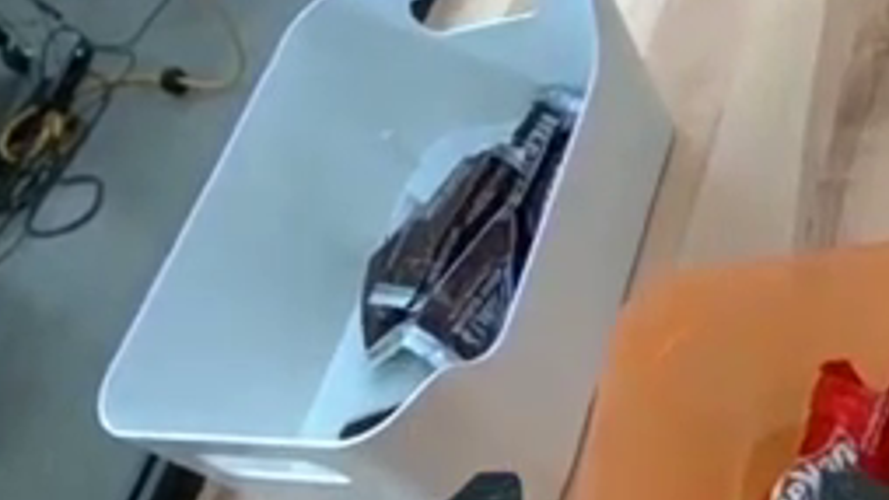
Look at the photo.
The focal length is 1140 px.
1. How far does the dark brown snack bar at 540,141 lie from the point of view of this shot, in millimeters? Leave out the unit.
422
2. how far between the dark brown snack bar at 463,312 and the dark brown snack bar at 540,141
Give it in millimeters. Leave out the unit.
75
